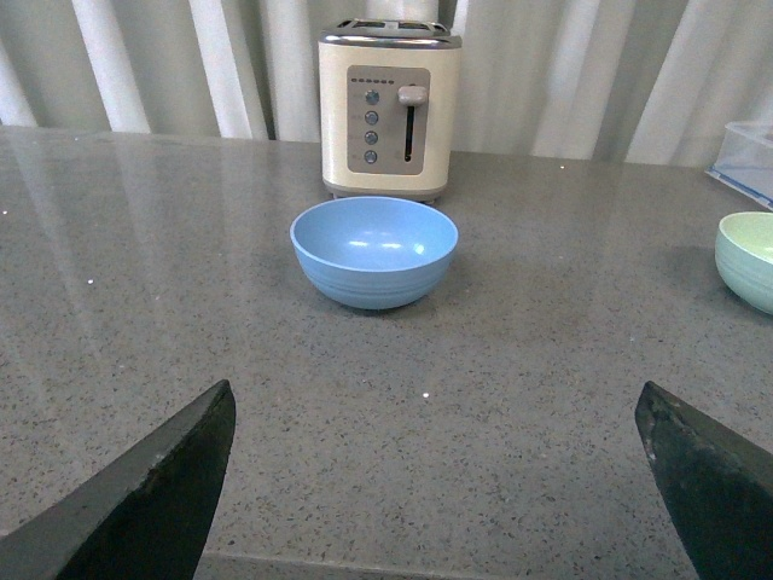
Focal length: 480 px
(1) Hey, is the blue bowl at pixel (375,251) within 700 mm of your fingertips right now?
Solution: yes
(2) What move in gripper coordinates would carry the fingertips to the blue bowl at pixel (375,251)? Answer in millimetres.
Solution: left: 19, then down: 118, then forward: 333
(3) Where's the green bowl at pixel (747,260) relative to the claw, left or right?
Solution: right
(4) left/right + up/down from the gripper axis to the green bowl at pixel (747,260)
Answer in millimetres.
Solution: right: 278, then down: 95
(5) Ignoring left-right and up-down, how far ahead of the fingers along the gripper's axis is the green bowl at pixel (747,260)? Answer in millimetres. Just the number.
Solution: 265
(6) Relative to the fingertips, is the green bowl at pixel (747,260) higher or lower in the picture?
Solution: higher
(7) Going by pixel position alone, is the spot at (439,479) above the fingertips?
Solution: no
